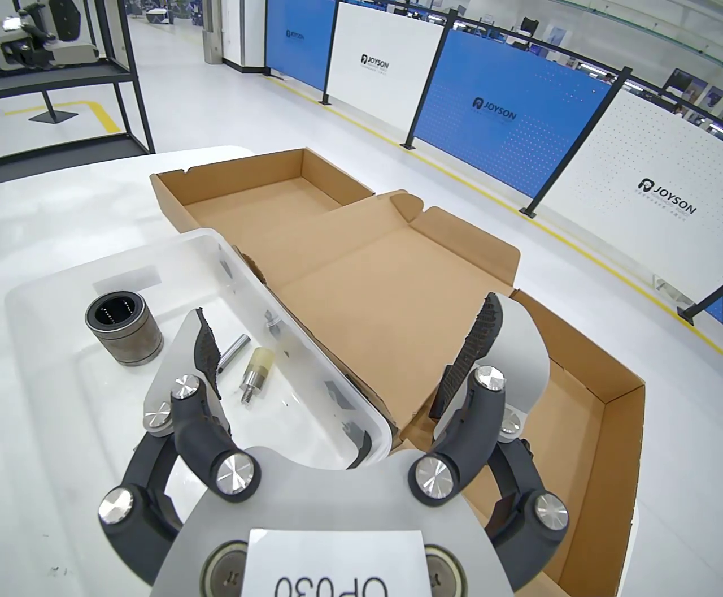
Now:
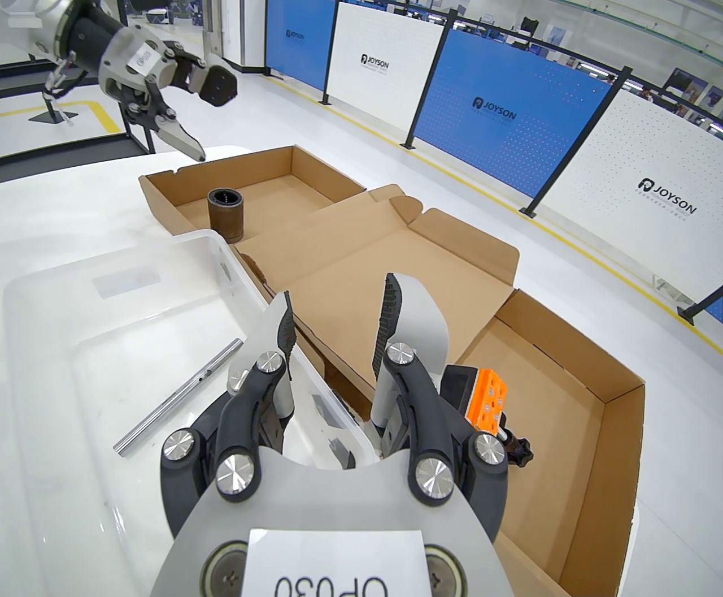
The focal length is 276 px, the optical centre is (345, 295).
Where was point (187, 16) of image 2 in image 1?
[187, 16]
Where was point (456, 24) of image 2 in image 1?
[456, 24]
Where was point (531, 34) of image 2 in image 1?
[531, 34]
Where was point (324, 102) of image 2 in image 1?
[324, 102]
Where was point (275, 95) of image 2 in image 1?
[275, 95]
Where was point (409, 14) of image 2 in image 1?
[409, 15]
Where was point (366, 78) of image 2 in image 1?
[366, 78]
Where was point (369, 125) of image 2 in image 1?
[369, 125]
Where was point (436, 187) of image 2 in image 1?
[435, 186]
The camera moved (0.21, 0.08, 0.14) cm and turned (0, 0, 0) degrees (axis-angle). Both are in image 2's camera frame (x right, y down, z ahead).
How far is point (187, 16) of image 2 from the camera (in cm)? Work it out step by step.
In image 1: (187, 16)
Lens distortion: too large to triangulate
Estimated depth ~ 412.5 cm
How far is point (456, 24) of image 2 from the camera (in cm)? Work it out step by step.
In image 1: (456, 24)
Lens distortion: too large to triangulate
Estimated depth ~ 204.4 cm
